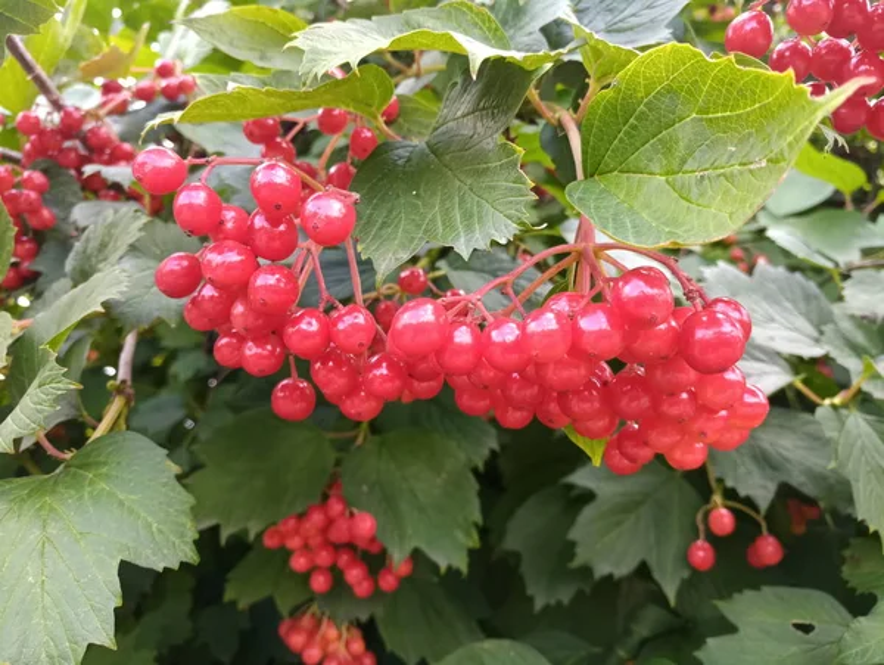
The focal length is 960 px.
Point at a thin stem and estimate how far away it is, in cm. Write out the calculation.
Location: (34, 71)
Endpoints: (8, 36), (62, 108)
Size in the image = √((62 − 8)² + (108 − 36)²) = 90 px
True size ≈ 2.7 cm
Depth = focal length × true size ÷ size in the image = 960 × 2.7 ÷ 90 = 28.8 cm
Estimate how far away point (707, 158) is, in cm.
16.7
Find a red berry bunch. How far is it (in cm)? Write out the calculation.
Location: (336, 547)
Endpoints: (280, 521), (405, 577)
Size in the image = √((405 − 280)² + (577 − 521)²) = 137 px
True size ≈ 4.2 cm
Depth = focal length × true size ÷ size in the image = 960 × 4.2 ÷ 137 = 29.4 cm
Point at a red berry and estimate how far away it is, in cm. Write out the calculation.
Location: (643, 298)
Endpoints: (615, 282), (671, 314)
Size in the image = √((671 − 615)² + (314 − 282)²) = 64 px
True size ≈ 1.2 cm
Depth = focal length × true size ÷ size in the image = 960 × 1.2 ÷ 64 = 18.0 cm
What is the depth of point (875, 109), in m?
0.209
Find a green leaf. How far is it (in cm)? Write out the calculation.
Location: (690, 145)
Endpoints: (569, 198), (840, 95)
Size in the image = √((840 − 569)² + (198 − 95)²) = 290 px
True size ≈ 5.1 cm
Depth = focal length × true size ÷ size in the image = 960 × 5.1 ÷ 290 = 16.9 cm
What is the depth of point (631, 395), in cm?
19.1
